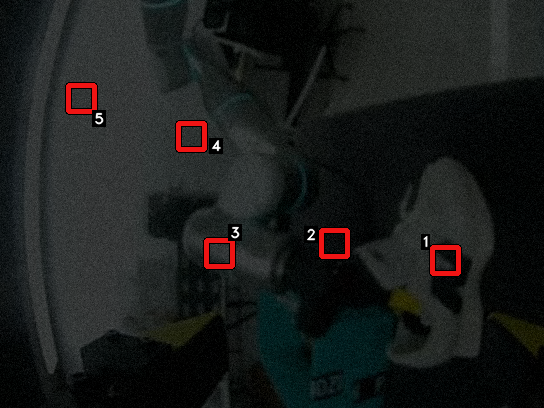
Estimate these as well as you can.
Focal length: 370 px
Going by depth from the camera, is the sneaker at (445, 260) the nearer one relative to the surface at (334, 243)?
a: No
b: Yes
b
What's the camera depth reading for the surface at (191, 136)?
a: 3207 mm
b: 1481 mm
a
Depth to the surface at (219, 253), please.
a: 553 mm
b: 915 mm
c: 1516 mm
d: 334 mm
a
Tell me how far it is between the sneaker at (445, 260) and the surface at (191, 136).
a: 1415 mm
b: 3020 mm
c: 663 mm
b
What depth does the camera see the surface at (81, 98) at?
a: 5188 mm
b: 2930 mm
b
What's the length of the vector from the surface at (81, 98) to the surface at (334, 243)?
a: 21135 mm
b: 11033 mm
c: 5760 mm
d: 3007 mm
d
